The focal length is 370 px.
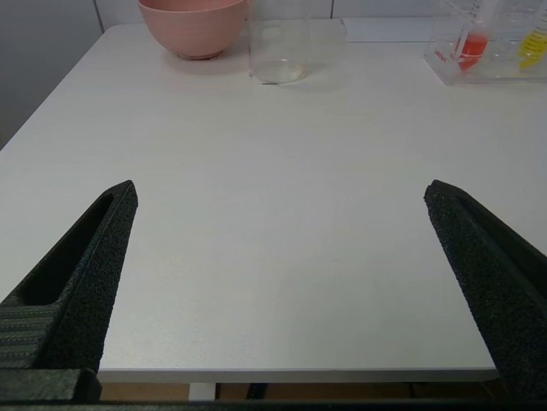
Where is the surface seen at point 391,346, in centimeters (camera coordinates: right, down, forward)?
(7.1, 8.4, 22.5)

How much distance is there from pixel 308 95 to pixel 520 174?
225 mm

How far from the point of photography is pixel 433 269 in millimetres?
264

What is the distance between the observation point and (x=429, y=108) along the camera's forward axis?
0.409m

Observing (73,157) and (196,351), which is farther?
(73,157)

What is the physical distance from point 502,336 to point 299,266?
0.185 m

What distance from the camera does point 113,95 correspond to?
434mm

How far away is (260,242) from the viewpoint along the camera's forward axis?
0.279m

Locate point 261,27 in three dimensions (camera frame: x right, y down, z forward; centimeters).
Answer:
(-1.4, -20.7, 42.5)

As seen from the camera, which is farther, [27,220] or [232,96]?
[232,96]

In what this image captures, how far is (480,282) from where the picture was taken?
3.65 inches

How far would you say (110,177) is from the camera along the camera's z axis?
1.083 feet

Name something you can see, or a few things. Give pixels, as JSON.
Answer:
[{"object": "beaker", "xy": [278, 48]}]

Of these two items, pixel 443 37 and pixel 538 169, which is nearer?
pixel 538 169

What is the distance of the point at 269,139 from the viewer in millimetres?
371

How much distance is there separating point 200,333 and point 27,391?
0.596ft

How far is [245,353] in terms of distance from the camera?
220 millimetres

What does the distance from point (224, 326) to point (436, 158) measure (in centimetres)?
24.8
